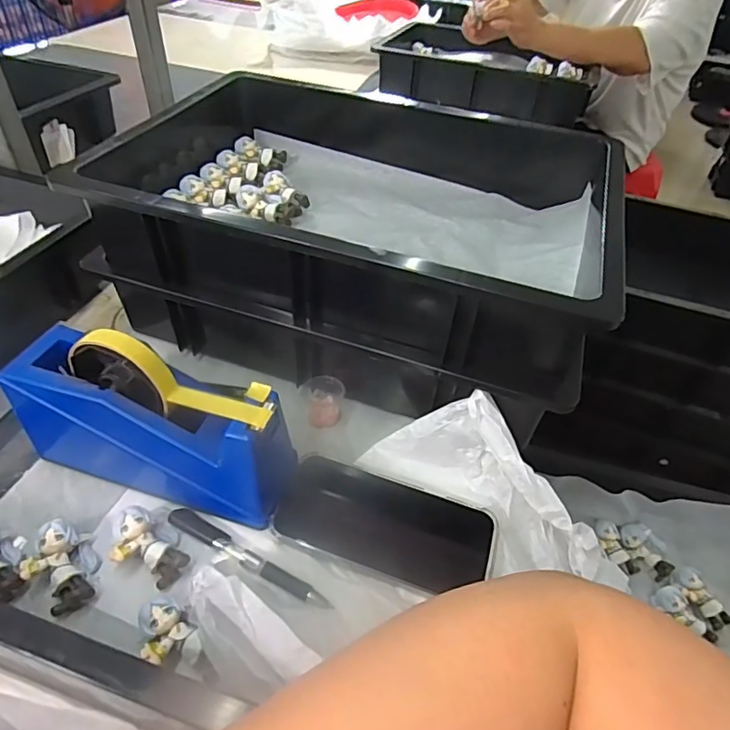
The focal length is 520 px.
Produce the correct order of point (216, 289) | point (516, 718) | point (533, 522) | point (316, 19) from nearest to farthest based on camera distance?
point (516, 718)
point (533, 522)
point (216, 289)
point (316, 19)

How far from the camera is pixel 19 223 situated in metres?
0.60

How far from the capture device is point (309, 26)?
1204mm

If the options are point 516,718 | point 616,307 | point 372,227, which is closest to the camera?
point 516,718

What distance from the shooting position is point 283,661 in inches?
11.09

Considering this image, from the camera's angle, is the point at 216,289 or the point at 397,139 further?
the point at 397,139

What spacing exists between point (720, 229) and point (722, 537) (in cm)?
51.7

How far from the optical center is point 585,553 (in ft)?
1.38

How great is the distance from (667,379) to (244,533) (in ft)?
2.05

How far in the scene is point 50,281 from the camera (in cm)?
51.9

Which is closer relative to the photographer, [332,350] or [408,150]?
[332,350]

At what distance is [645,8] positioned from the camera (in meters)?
1.06

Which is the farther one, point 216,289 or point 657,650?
point 216,289

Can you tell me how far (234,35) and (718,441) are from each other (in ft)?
4.30

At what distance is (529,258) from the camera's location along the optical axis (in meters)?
0.49

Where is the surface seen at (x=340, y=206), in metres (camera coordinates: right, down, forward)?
(-0.026, -0.174, 0.573)

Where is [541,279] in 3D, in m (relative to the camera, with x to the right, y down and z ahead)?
(0.158, -0.077, 0.469)

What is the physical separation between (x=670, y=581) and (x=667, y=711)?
1.521 feet

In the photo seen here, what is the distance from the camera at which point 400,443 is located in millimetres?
439

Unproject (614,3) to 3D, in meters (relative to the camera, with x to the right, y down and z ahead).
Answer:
(0.544, -0.789, 1.138)

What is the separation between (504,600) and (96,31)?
159.6 cm

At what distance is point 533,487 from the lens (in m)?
0.41

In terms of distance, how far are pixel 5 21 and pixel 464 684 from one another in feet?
8.36
